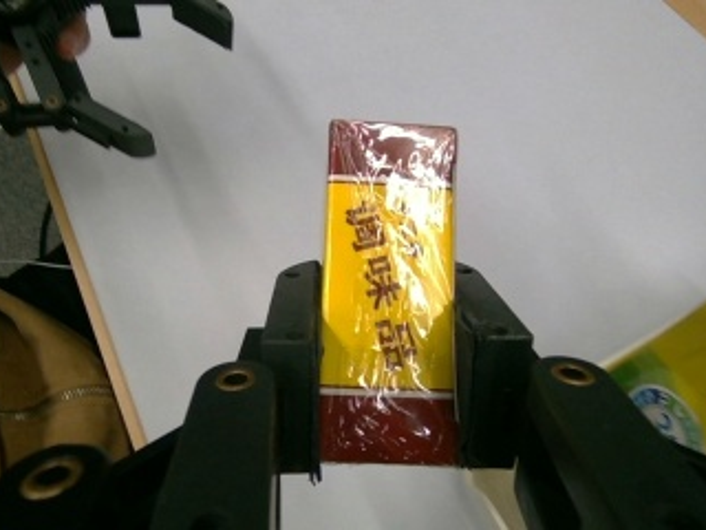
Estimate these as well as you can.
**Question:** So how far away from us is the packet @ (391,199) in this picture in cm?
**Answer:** 9.6

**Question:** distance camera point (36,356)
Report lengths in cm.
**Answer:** 33.4

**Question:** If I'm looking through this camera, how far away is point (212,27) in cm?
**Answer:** 27.0

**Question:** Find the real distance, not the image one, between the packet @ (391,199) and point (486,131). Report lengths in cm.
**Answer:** 30.1

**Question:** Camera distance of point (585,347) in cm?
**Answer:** 30.8

